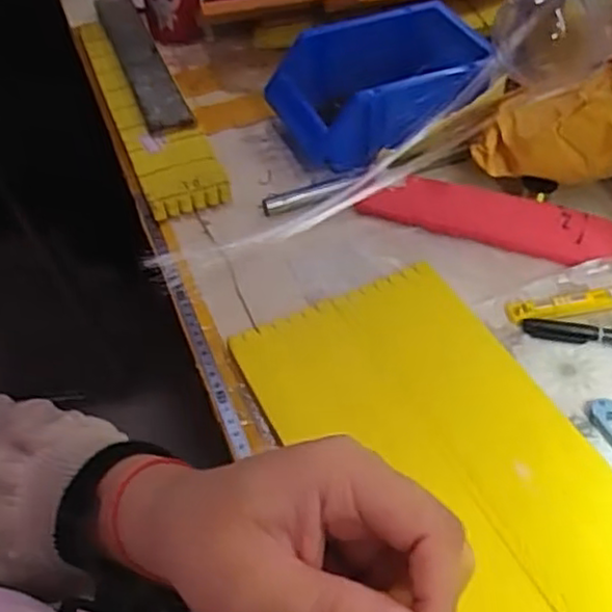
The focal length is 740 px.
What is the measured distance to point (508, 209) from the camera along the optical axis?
22.62 inches

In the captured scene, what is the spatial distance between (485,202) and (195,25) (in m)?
0.41

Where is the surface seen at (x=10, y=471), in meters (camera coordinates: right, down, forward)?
(-0.145, 0.081, 0.362)

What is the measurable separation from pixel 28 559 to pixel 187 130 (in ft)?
1.41

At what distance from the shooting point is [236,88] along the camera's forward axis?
0.75 meters

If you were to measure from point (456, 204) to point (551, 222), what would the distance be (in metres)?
0.07

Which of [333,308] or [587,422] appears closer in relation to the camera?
[587,422]

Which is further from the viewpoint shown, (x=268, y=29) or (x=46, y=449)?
(x=268, y=29)

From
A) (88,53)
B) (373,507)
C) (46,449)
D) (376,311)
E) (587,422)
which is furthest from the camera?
(88,53)

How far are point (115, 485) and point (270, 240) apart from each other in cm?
31.4

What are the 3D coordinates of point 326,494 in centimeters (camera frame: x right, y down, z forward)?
(0.7, 6.0, 23.6)

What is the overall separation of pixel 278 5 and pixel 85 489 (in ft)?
2.02

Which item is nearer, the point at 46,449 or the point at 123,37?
the point at 46,449

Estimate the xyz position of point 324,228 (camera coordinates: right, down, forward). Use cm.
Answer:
(1.5, -6.3, 59.7)

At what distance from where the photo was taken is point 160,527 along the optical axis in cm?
26.7

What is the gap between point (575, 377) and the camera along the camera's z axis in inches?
19.11

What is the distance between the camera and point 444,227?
1.915ft

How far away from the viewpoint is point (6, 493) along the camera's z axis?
35.8 centimetres

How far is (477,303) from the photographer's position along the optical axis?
1.739 ft

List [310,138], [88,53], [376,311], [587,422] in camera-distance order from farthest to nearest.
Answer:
[88,53] → [310,138] → [376,311] → [587,422]

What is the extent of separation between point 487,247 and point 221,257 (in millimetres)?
206

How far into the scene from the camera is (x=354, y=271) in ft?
1.84

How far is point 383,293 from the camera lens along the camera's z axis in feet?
1.73
